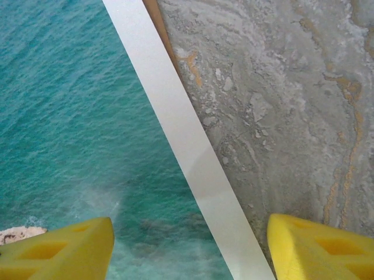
Input: How far is the marbled desk @ (280, 117) from where the picture was taken?
Output: 9.2 cm
Input: depth of the spot at (47, 30)
Output: 10.5 cm
Input: What's the distance to the spot at (49, 211) from the camera position?
Output: 11.2 cm
Input: From the spot at (137, 213), how far is the marbled desk @ (280, 117)?
Output: 7.5 cm
Input: How much distance separates the camera from the spot at (296, 9)?
Output: 8.8 cm
Input: What's the camera's distance to the spot at (123, 227)?
Output: 10.5 cm
Input: camera to the spot at (137, 213) distance pls
Output: 10.3 cm
Input: I'm checking: the spot at (41, 126) further than 4.4 cm from the camera?
Output: yes
